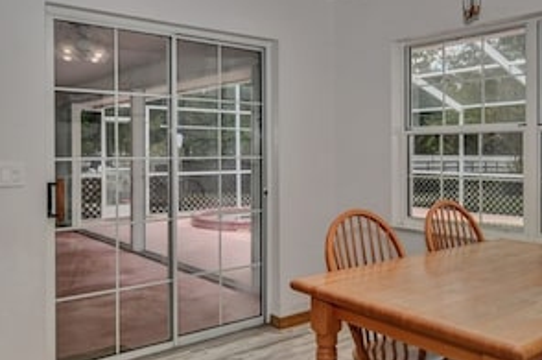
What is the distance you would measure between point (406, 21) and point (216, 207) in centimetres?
178

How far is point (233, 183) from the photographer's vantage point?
3.71 m

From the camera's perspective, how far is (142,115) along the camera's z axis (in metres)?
3.28

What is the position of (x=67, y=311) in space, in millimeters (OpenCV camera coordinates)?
(-1135, 737, 3076)

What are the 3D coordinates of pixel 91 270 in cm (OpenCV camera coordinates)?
(-102, 52, 314)

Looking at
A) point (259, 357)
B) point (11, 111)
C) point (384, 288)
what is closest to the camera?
point (384, 288)

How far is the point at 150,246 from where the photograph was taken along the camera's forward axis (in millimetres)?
3349

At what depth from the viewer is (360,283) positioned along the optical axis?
1941 mm

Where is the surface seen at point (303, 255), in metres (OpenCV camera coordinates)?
(0.25, 0.56, 3.91)

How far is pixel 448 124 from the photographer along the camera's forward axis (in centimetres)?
339

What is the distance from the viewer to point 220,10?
3.48 m

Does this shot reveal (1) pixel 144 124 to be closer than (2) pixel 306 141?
Yes

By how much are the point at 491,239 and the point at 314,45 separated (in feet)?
6.19

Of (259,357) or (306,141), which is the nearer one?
(259,357)

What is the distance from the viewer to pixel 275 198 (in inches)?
149

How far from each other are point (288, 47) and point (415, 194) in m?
1.38

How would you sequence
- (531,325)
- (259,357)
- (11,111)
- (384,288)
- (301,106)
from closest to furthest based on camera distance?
(531,325)
(384,288)
(11,111)
(259,357)
(301,106)

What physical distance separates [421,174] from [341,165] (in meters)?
0.65

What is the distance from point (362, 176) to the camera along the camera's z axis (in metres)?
3.85

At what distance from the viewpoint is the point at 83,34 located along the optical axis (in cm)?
307

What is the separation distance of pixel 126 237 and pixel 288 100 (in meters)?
1.46

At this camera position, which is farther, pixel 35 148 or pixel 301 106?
pixel 301 106

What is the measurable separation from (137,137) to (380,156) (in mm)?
1650
